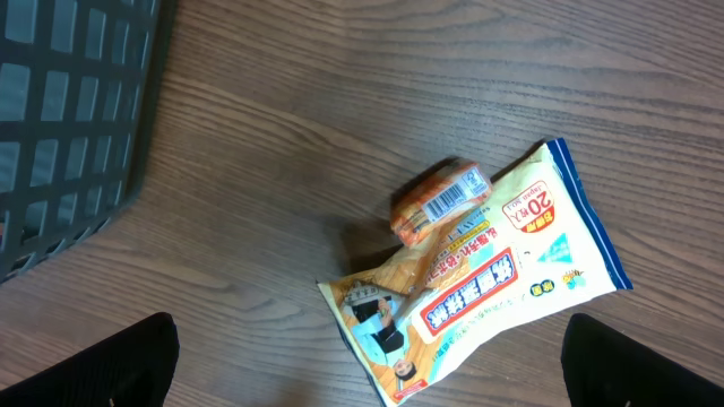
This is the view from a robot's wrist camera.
distance camera the spot at (336, 187) 31.0 cm
By how much does the camera's distance to the spot at (226, 334) exceed its distance to the spot at (455, 22)? 6.4 cm
10 cm: is the spot at (339, 132) farther than that from the camera? (yes/no) Yes
i need the depth for the spot at (423, 79) 28.9 cm
So how far is the spot at (336, 187) from the spot at (455, 22)? 15.9 cm
Distance between the spot at (423, 79) and the spot at (273, 193) please 15.5 cm
What's the camera depth reading for the spot at (540, 63)? 28.1 cm
I want to know how far the spot at (226, 334) is from the spot at (339, 132). 21.5 cm
